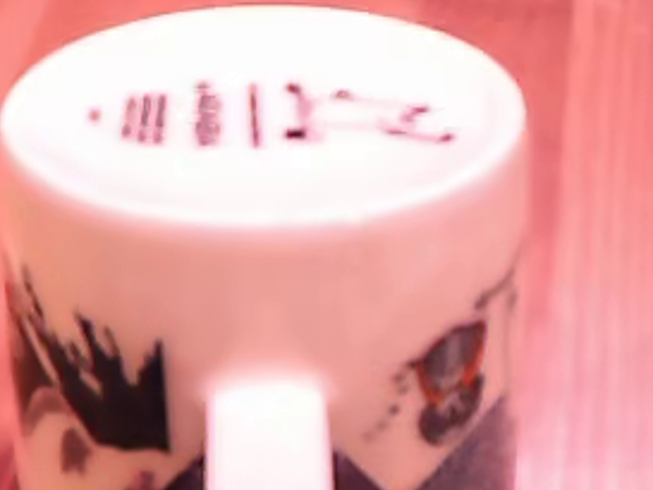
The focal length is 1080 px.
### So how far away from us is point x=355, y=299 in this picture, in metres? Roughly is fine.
Around 0.12 m.

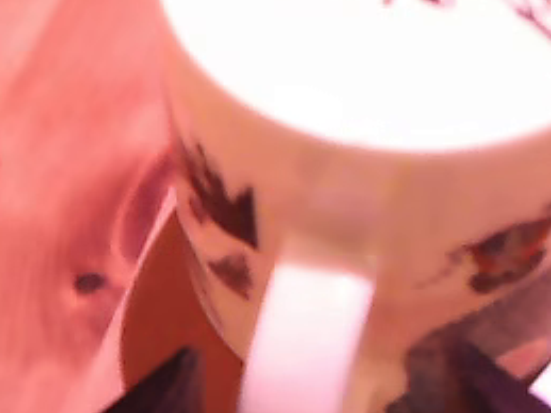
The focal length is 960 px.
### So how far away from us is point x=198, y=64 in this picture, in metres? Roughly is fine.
Around 0.13 m.

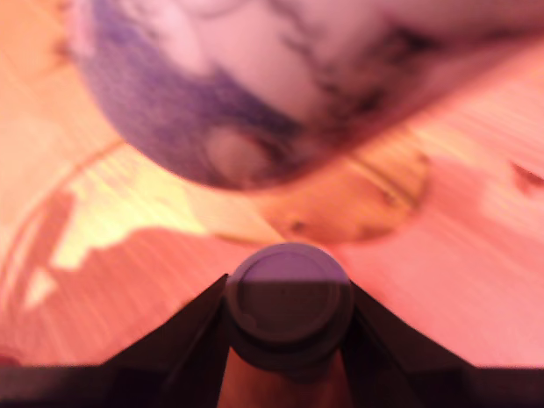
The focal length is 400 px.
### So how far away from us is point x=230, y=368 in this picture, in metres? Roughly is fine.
Around 0.14 m.

